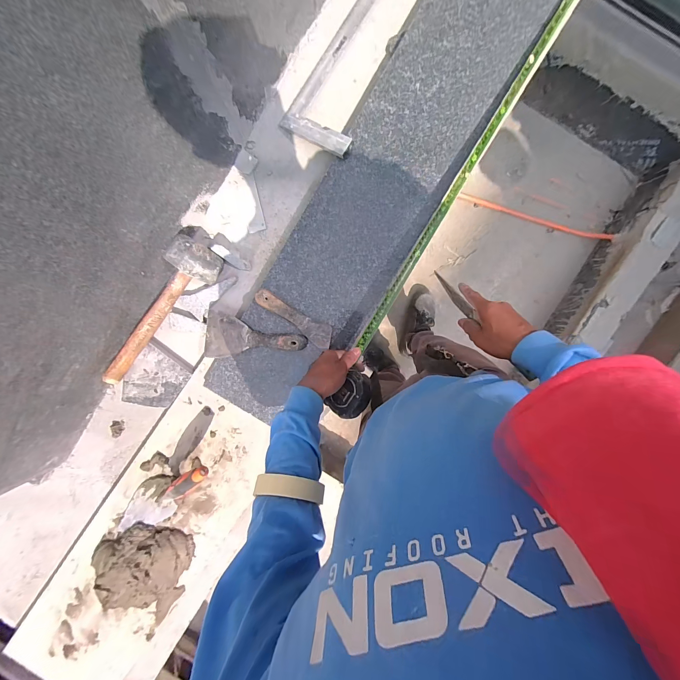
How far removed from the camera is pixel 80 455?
65.2 centimetres

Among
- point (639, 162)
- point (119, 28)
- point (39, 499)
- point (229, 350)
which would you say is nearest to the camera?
point (119, 28)

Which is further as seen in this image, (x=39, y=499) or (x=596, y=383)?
(x=39, y=499)

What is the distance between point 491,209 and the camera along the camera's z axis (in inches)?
50.54

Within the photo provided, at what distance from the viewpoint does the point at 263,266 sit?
0.62 metres

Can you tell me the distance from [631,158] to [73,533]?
2280mm

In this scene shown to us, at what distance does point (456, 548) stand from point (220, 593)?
27.0cm

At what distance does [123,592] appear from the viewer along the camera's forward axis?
2.026 ft

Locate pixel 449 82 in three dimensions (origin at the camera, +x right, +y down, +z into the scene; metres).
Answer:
(0.207, -0.486, 0.554)

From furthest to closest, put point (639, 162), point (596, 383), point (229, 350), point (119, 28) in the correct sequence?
point (639, 162), point (229, 350), point (119, 28), point (596, 383)

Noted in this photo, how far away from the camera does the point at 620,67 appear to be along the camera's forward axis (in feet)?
3.27

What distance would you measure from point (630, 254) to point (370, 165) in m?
1.17

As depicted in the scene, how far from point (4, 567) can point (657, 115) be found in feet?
7.74

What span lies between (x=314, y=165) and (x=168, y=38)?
0.957 ft

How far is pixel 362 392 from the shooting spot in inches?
19.20

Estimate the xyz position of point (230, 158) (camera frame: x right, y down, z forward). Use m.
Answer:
(-0.216, -0.358, 0.579)

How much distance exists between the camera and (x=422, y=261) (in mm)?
1320

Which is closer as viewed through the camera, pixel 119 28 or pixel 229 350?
pixel 119 28

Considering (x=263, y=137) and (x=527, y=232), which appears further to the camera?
(x=527, y=232)

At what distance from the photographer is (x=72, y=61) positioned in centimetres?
29.5

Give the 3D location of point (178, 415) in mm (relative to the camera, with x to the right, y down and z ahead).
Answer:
(-336, 157, 611)

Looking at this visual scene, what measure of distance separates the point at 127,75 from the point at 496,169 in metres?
1.41

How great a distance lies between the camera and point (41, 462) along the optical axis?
557 millimetres
